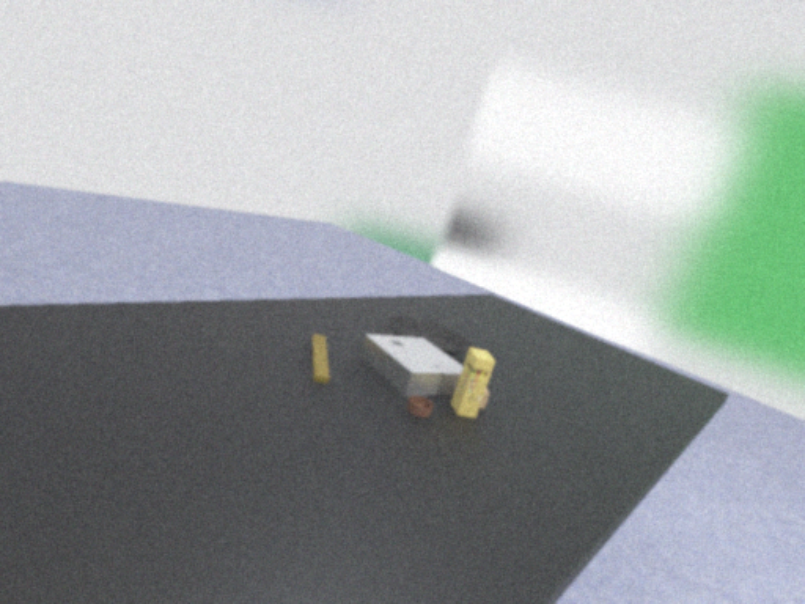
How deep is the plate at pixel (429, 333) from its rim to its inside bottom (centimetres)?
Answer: Approx. 1.7 cm.
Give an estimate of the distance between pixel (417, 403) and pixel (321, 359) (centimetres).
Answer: Approx. 16.6 cm.
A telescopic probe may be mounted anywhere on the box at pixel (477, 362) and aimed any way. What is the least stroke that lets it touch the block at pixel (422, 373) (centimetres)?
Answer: Approx. 2.7 cm.
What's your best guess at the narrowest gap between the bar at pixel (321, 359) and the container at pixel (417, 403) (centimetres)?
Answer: Approx. 11.9 cm.
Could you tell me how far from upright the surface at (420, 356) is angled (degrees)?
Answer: Approx. 90 deg.
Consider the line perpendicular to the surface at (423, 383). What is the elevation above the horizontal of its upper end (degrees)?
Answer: Approx. 0 deg.
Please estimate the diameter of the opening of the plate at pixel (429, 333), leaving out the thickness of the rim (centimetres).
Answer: Approx. 17.5 cm.
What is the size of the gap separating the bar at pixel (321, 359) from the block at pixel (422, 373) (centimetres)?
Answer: Approx. 6.2 cm.
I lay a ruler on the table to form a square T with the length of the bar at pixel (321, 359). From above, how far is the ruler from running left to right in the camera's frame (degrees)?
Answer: Approx. 14 deg.
